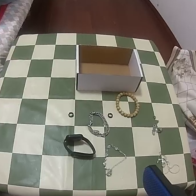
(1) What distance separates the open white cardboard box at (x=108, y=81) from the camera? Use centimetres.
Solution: about 48.7 cm
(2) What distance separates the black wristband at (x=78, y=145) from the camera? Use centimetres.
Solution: about 41.7 cm
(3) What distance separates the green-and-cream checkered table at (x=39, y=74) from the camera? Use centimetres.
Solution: about 52.9 cm
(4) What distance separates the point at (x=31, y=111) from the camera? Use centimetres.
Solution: about 45.1 cm
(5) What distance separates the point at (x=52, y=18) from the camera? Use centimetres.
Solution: about 152.1 cm
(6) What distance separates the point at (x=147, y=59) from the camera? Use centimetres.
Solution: about 63.7 cm
